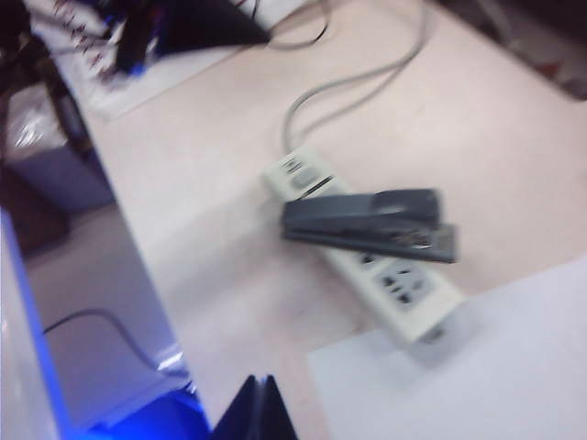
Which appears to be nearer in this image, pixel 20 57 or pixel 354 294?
pixel 354 294

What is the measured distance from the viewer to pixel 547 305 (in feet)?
1.06

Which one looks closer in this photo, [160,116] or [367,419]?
[367,419]

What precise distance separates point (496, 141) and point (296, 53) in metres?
0.26

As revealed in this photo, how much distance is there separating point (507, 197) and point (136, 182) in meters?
0.37

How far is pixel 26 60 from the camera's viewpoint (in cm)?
135.4

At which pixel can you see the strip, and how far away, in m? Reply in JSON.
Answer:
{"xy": [381, 287], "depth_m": 0.312}

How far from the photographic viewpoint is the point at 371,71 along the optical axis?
1.583 ft

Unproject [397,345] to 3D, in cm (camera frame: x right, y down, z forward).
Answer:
(7.6, 9.7, 32.1)

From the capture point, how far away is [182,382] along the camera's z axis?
991 mm

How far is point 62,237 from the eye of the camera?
1.24 metres

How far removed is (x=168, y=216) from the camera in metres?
0.41

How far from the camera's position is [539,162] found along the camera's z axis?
0.39 meters

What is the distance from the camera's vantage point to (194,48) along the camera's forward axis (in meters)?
0.30

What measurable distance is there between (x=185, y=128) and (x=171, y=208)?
107 millimetres

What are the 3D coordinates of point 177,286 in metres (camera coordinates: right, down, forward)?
(-0.109, 0.061, 0.375)

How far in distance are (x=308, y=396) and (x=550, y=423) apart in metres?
0.17

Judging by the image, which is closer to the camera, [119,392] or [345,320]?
[345,320]
